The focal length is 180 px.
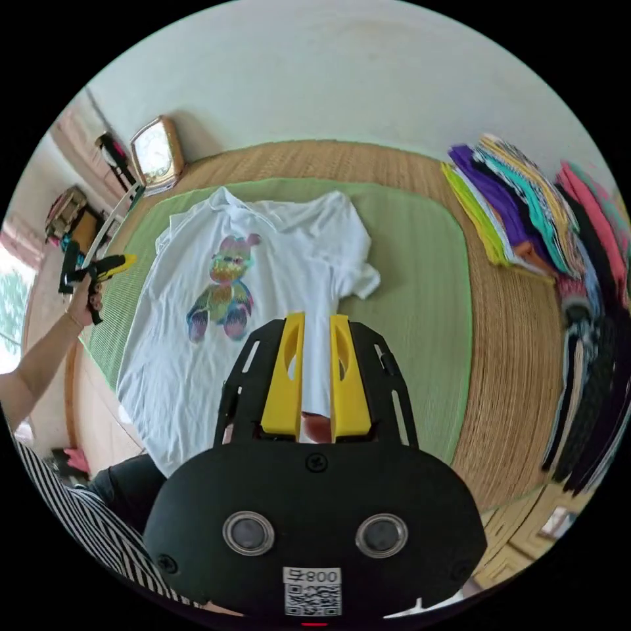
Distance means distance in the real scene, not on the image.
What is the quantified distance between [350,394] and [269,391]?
0.033 metres

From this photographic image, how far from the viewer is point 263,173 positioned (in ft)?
1.435

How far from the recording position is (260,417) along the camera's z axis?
61mm

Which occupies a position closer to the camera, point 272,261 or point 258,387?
point 258,387

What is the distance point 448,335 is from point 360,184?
0.394 metres

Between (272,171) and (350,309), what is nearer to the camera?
(350,309)

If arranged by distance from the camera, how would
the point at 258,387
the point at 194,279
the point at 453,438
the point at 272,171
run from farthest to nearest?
the point at 272,171 > the point at 194,279 > the point at 453,438 > the point at 258,387

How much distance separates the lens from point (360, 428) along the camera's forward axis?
0.192 feet

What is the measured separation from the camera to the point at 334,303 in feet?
0.968

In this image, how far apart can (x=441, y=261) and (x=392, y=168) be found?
13.03 inches

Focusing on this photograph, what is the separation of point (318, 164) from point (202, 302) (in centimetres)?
47.9

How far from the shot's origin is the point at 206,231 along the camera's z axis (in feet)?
1.288

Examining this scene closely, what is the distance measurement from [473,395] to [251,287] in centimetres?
44.2

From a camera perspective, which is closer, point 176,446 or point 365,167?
point 176,446

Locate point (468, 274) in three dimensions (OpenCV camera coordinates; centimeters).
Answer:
(31.1, -9.1, 28.7)

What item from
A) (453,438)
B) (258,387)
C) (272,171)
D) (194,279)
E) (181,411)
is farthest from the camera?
(272,171)

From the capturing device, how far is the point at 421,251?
30.9 centimetres

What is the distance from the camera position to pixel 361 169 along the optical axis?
39.5 centimetres

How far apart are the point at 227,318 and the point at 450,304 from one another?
40.2 centimetres

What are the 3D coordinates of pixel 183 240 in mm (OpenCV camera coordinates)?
(-353, -212, 397)

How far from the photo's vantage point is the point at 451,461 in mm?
200

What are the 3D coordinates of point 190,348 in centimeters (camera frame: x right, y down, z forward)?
(-23.9, 5.5, 30.5)

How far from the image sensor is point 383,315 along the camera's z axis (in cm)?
28.5
